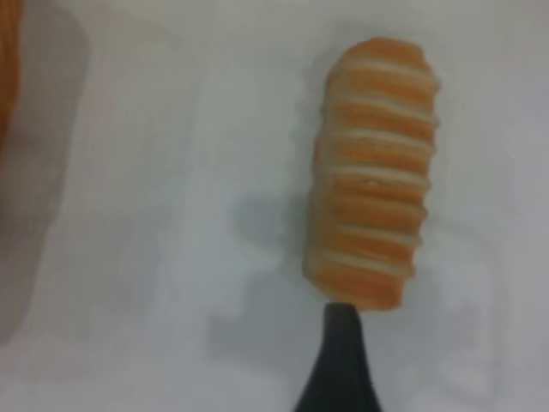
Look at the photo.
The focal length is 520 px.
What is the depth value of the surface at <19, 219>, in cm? 28.9 centimetres
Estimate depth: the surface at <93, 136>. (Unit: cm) 29.7 centimetres
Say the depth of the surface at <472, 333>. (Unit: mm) 312 millimetres
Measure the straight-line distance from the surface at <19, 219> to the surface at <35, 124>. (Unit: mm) 53 millimetres
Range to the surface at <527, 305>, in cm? 31.7 centimetres
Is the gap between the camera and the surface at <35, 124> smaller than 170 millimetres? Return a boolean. false
